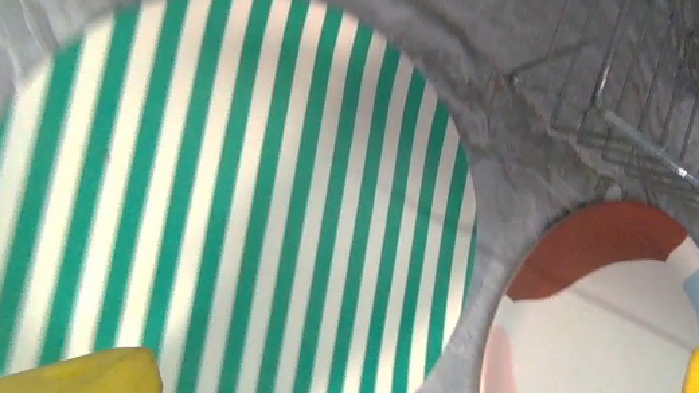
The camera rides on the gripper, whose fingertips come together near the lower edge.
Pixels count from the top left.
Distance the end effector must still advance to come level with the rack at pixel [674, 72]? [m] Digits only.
0.370
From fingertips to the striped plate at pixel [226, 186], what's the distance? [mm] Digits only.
201
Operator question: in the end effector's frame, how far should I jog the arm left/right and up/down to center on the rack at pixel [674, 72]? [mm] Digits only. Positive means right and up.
(+213, -39)
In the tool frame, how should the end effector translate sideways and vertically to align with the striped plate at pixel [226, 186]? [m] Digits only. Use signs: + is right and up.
(-0.098, -0.047)
